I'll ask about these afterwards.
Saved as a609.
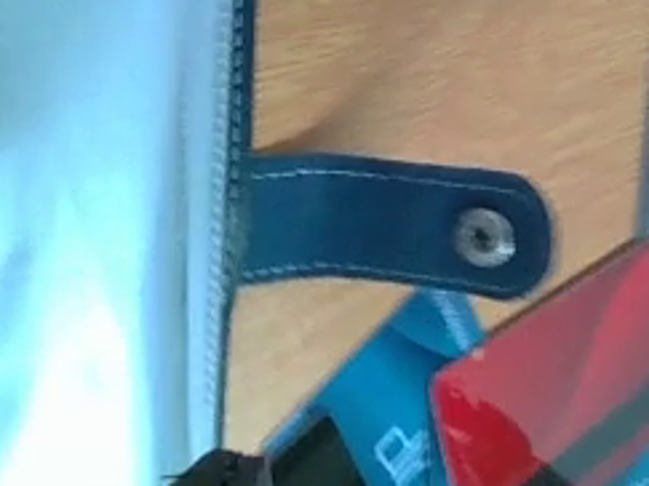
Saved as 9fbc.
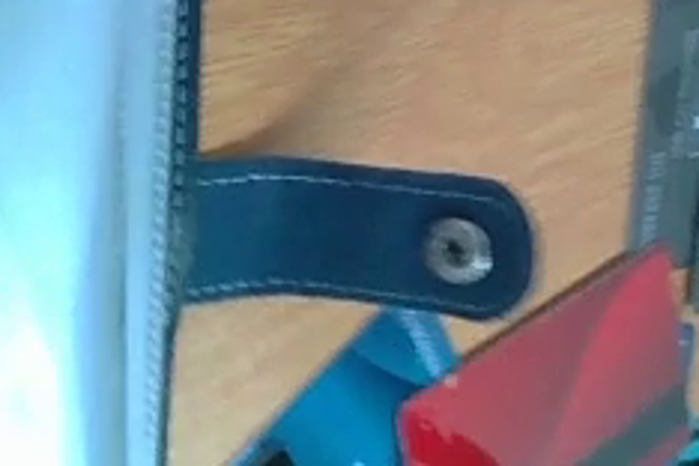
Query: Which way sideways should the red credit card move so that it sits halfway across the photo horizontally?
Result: left
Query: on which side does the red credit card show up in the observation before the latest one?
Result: right
